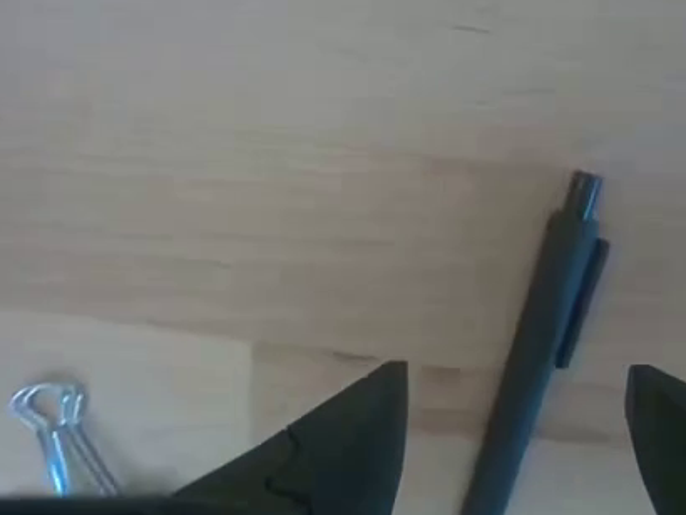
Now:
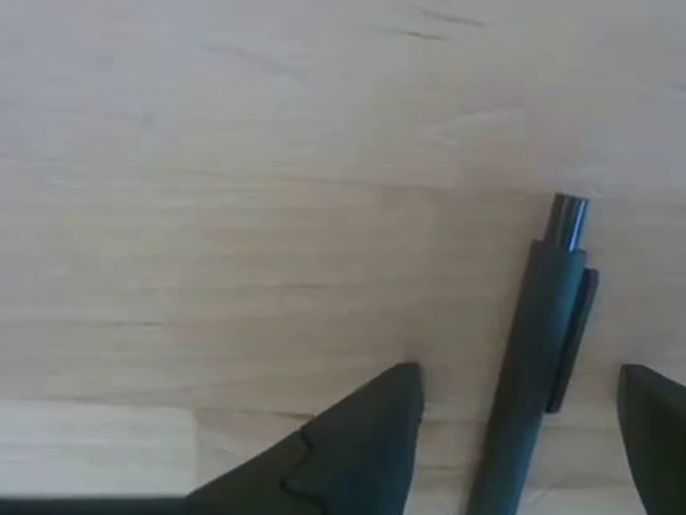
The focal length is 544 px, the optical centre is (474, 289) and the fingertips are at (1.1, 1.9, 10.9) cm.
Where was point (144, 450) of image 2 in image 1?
[208, 377]
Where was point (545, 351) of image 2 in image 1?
[556, 314]
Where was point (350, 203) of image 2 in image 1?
[402, 170]
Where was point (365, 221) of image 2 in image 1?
[412, 187]
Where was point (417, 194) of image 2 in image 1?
[458, 165]
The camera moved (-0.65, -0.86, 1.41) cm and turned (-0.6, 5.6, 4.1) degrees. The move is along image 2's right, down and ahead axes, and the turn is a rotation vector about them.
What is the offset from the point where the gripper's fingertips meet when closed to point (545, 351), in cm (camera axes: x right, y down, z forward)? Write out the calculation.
In image 1: (556, 314)
Lens distortion: small
Corrected for the turn = (556, 314) rotated by (0.6, -5.6, -4.1) degrees = (504, 304)
Disparity in y = 304 - 351 = -47 px
Pixels from centre = 304 - 289 = 15 px
Depth = (focal length * move down - pixels from centre * move ahead) / disparity = (544 * (-0.86) - 15 * 1.41) / (-47) = (-467.84 - 21.15) / (-47) = -488.99 / (-47) = 10.4 cm
Right of the camera = (x - centre x) * depth / focal length = (545 - 474) * 10.4 / 544 = 1.4 cm
Down from the camera = (y - centre y) * depth / focal length = (351 - 289) * 10.4 / 544 = 1.2 cm
Offset = (right, down, depth) - fingertips = (1.4, 1.2, 10.4) - (1.1, 1.9, 10.9) = (0.3, -0.7, -0.5) cm
Is that point where the fingertips would close? yes
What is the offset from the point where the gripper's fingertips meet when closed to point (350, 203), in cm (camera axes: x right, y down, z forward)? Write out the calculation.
In image 1: (402, 170)
Lens distortion: small
Corrected for the turn = (402, 170) rotated by (0.6, -5.6, -4.1) degrees = (338, 169)
Disparity in y = 169 - 203 = -34 px
Pixels from centre = 169 - 289 = -120 px
Depth = (focal length * move down - pixels from centre * move ahead) / disparity = (544 * (-0.86) - (-120) * 1.41) / (-34) = (-467.84 - (-169.2)) / (-34) = -298.64 / (-34) = 8.8 cm
Right of the camera = (x - centre x) * depth / focal length = (350 - 474) * 8.8 / 544 = -2.0 cm
Down from the camera = (y - centre y) * depth / focal length = (203 - 289) * 8.8 / 544 = -1.4 cm
Offset = (right, down, depth) - fingertips = (-2.0, -1.4, 8.8) - (1.1, 1.9, 10.9) = (-3.1, -3.3, -2.1) cm
Is that point where the fingertips would close? no
